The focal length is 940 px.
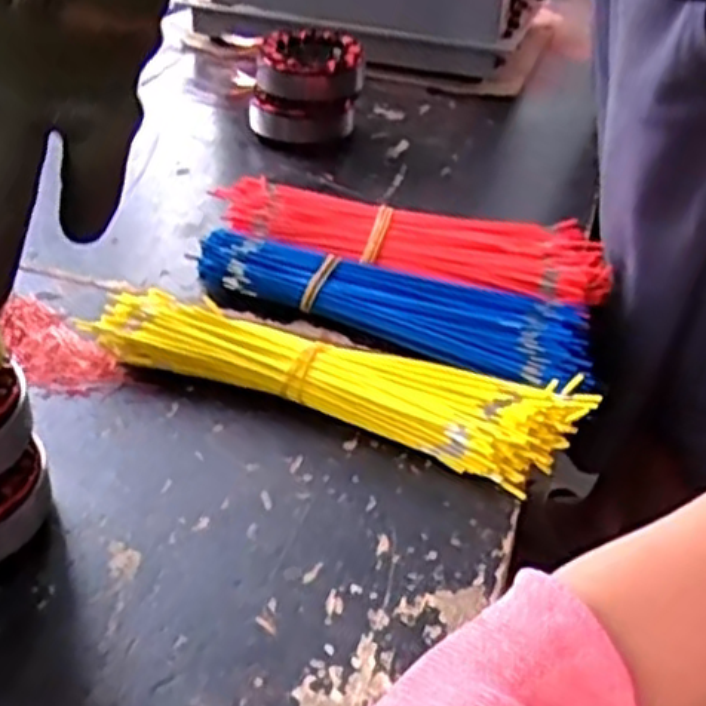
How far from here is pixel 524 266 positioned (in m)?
0.597

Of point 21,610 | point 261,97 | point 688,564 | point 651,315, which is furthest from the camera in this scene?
point 261,97

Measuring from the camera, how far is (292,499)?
1.507 ft

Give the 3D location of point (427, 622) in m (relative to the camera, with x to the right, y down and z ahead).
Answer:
(0.032, 0.115, 0.402)

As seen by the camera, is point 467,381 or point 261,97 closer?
point 467,381

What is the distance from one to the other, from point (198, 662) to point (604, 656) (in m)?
0.185

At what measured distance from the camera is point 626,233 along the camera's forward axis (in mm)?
578

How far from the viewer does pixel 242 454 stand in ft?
1.578

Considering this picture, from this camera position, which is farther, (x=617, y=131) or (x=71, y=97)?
(x=617, y=131)

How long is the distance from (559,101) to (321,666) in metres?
0.645

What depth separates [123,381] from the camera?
0.523 metres

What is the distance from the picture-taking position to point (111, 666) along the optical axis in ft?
1.248

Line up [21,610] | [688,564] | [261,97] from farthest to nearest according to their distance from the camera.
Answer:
[261,97] → [21,610] → [688,564]

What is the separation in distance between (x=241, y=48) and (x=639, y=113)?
0.377 metres

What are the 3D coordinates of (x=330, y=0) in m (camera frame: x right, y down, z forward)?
(-0.022, -0.336, 0.903)

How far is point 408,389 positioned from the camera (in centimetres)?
49.2

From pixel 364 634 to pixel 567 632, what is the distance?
153mm

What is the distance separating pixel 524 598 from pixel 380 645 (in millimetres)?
138

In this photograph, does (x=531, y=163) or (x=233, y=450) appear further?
(x=531, y=163)

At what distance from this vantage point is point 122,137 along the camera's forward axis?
0.310 meters

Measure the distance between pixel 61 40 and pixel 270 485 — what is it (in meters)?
0.251

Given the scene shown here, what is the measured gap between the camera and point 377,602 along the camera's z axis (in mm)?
410

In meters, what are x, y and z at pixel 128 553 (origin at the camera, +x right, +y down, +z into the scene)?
(-0.103, 0.092, 0.425)
